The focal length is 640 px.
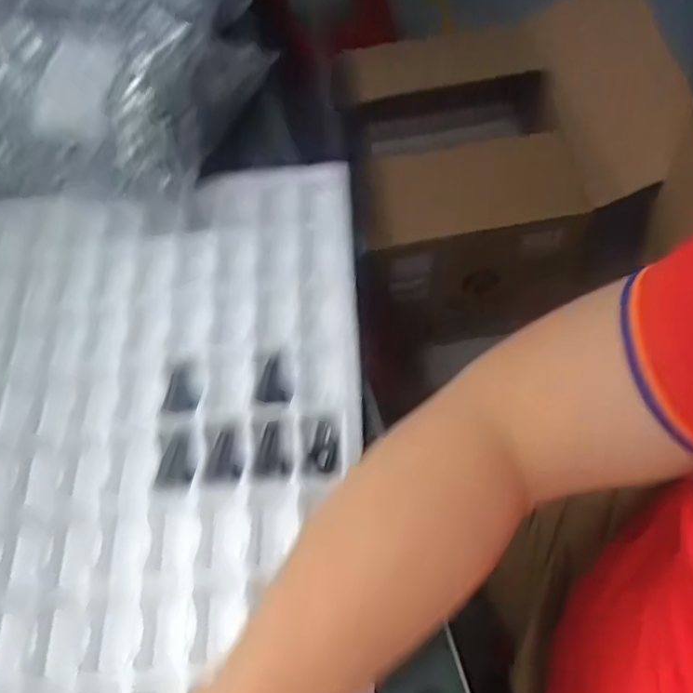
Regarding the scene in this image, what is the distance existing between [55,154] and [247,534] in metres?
0.322

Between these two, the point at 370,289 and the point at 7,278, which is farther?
the point at 370,289

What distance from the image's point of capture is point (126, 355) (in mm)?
442

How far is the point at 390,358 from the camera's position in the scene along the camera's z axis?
1351 mm

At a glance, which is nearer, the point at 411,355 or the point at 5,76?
the point at 5,76

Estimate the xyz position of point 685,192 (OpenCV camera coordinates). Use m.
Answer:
(0.530, -0.239, 0.999)

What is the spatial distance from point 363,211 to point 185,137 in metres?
0.584

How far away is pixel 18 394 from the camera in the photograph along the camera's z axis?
44.6cm

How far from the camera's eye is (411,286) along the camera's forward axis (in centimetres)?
117.8

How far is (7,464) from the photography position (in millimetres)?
420

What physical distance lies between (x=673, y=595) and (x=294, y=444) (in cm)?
23.0

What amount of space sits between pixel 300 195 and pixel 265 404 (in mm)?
177

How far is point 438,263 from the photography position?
1118 mm

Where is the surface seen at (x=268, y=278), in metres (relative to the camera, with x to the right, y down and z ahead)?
(-0.054, -0.047, 0.467)

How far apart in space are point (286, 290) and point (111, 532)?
0.640ft

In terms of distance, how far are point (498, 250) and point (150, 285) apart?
733 mm

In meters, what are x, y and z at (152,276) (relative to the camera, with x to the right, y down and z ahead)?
(-0.137, -0.047, 0.473)

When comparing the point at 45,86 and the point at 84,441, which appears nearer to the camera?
the point at 84,441

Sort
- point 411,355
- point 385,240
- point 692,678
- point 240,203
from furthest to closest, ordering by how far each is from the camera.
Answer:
1. point 411,355
2. point 385,240
3. point 240,203
4. point 692,678

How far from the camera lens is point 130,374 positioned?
434 millimetres

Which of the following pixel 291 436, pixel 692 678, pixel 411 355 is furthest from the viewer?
pixel 411 355

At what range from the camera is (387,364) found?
53.63 inches

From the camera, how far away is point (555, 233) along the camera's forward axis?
1038mm
